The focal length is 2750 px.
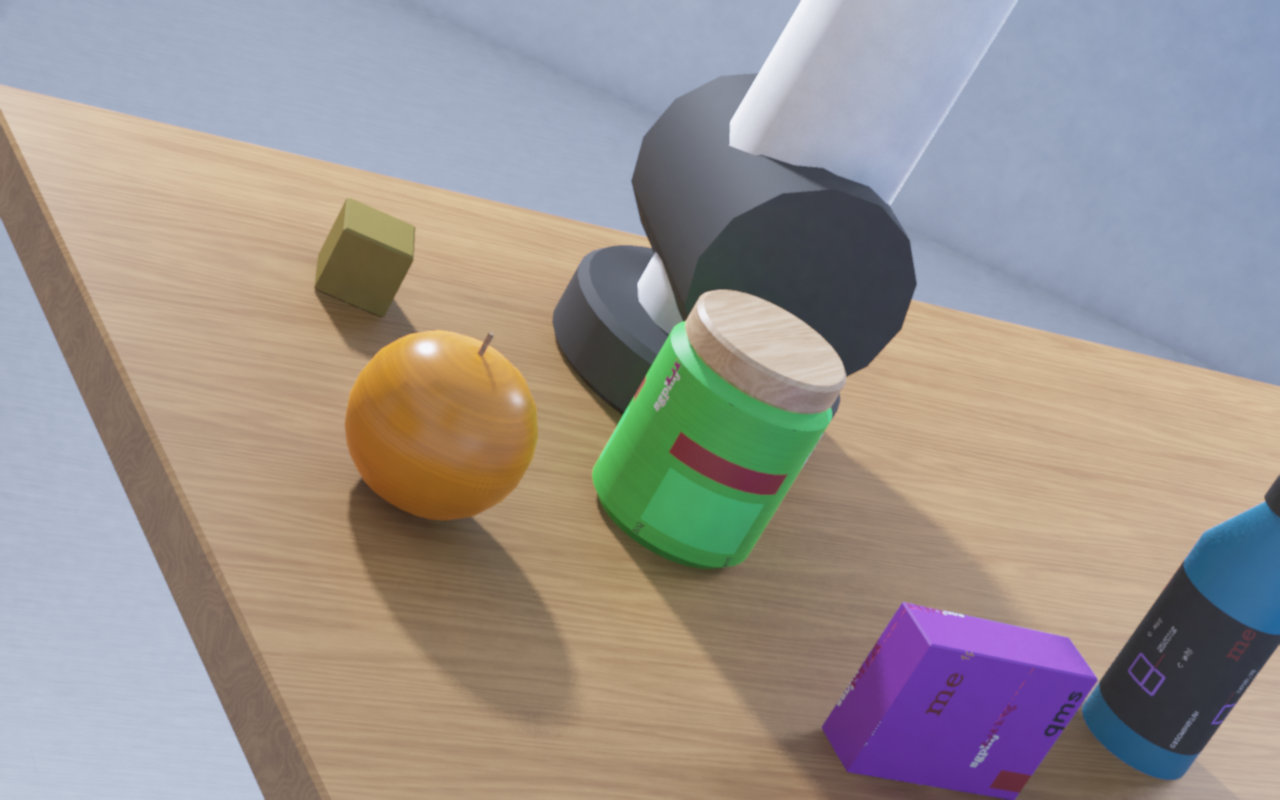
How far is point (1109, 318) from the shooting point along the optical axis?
4.576 metres

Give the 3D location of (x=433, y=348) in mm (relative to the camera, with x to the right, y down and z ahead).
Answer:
(-80, -20, 1069)

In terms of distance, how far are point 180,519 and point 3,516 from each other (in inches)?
62.94

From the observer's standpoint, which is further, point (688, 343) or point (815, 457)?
point (815, 457)

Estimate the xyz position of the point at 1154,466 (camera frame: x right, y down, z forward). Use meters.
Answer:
(0.288, 0.037, 1.536)

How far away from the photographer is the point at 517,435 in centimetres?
106.8

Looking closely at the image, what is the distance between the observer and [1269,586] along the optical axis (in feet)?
3.848

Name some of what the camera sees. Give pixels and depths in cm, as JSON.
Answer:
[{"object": "cube", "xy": [365, 257], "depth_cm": 121.0}, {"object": "box", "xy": [958, 702], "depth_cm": 108.6}]

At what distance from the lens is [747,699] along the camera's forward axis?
1.099 m

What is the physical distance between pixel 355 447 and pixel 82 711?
137.8cm

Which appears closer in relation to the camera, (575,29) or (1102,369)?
(1102,369)

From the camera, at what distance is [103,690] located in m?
2.413

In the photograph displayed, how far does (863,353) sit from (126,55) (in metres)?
2.465

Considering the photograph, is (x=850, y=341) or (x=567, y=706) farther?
(x=850, y=341)

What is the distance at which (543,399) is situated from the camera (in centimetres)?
123.7

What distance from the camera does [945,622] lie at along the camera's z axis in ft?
3.553

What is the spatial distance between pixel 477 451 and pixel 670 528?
12.7 cm

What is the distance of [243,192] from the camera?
4.154 feet
